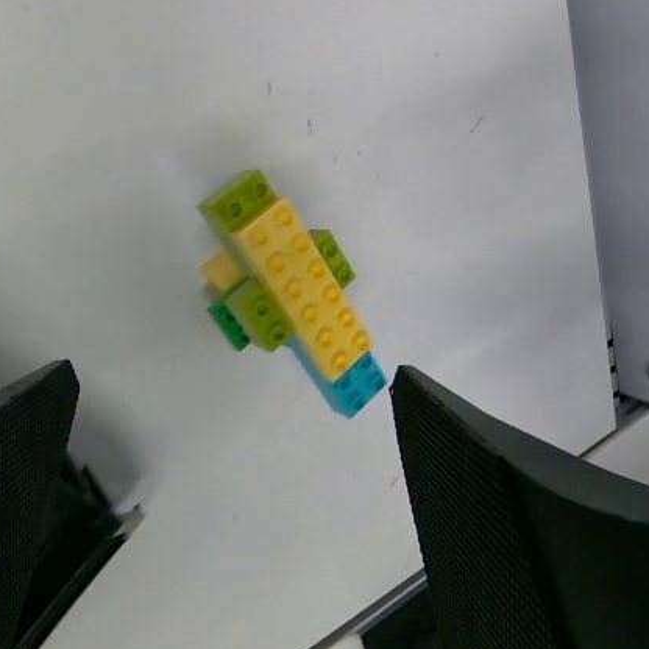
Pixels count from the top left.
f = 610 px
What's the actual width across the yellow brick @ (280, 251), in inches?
1.2 in
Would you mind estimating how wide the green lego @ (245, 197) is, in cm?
2.0 cm
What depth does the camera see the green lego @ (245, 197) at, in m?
0.284 m
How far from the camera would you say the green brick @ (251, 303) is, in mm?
301 mm
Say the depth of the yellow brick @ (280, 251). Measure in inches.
11.3 in
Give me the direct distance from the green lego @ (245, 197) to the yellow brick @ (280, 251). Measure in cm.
3.0 cm
